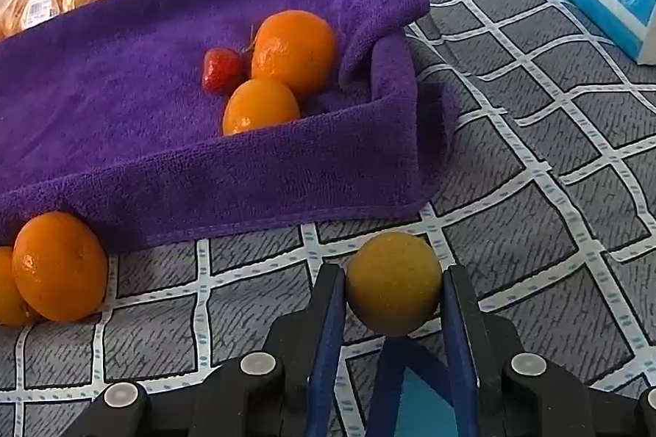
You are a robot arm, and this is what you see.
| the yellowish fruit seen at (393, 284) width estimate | 0.024 m |
